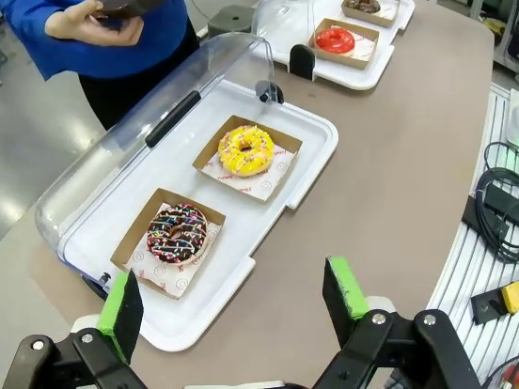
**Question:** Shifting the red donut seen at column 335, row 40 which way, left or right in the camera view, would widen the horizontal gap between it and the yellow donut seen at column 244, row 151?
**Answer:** right

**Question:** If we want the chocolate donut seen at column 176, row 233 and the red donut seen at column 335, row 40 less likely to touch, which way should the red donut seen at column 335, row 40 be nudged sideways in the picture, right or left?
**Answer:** right

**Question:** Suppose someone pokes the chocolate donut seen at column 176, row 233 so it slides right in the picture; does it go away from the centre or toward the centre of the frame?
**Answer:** toward the centre

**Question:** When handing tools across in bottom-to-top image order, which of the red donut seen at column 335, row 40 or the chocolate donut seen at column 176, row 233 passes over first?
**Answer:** the chocolate donut

